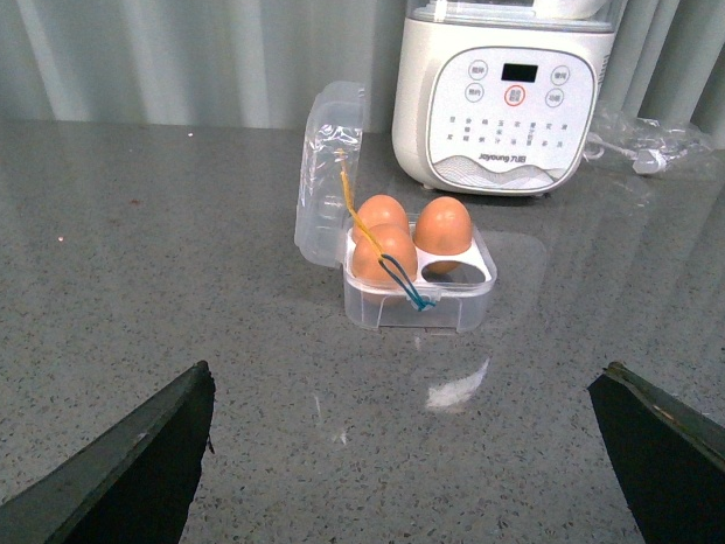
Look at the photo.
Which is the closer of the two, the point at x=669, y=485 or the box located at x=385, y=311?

The point at x=669, y=485 is closer.

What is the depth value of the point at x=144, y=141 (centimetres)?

Roughly 64.5cm from the viewpoint.

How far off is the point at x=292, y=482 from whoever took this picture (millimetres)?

It's about 213mm away.

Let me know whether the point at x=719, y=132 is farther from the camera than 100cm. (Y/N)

N.

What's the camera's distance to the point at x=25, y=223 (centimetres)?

I'd say 42.2cm.

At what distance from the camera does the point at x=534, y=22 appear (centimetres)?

About 42.2cm from the camera.

